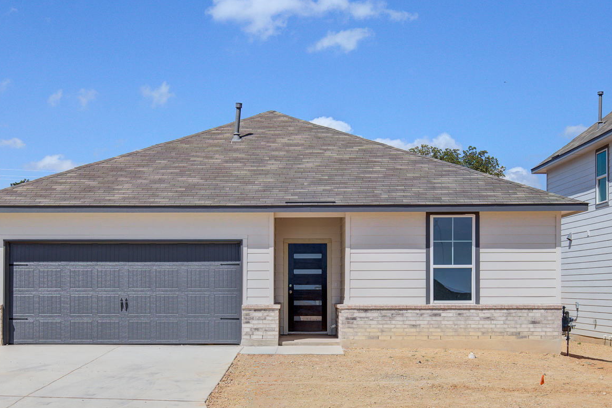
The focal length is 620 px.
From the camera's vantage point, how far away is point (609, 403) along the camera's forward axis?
840 centimetres

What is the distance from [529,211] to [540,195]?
1.70ft

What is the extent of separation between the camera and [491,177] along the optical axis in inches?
562

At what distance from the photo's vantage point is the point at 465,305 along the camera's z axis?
12.9m

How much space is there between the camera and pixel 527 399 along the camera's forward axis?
335 inches

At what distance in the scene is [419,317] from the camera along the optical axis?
12.8 metres

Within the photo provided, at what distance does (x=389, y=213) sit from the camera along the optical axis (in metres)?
12.9

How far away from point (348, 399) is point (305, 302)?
6.32m

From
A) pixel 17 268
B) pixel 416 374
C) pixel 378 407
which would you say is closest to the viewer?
pixel 378 407

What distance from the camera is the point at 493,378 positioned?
9.95 metres

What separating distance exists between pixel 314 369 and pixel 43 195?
6.77 m

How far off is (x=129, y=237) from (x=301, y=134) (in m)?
5.61

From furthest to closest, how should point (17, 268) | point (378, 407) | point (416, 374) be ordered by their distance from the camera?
point (17, 268), point (416, 374), point (378, 407)

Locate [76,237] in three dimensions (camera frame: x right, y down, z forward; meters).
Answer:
(-4.74, 0.68, 12.62)

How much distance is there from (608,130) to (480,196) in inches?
208

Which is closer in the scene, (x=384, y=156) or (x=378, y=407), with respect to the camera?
(x=378, y=407)

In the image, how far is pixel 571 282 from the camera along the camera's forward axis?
62.1 feet

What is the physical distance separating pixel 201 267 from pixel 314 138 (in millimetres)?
5045

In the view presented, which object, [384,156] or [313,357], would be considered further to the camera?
[384,156]

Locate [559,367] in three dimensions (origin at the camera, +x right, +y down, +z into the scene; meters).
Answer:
(4.52, 2.92, 11.39)

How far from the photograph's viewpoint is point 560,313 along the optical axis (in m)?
13.1

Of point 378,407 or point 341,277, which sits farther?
point 341,277

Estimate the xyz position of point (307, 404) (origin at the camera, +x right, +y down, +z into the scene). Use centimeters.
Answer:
(1, 260, 809)
